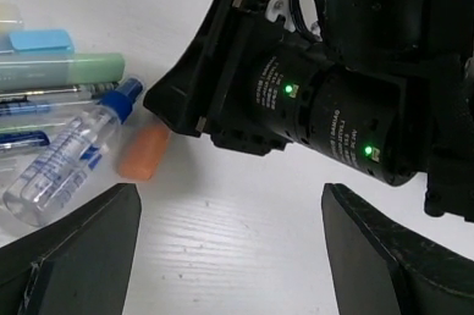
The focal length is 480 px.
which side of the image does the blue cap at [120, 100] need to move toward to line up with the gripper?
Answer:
right
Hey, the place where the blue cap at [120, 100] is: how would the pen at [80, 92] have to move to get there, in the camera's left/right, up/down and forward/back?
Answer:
right by 1.2 in, down by 0.2 in and back by 0.1 in
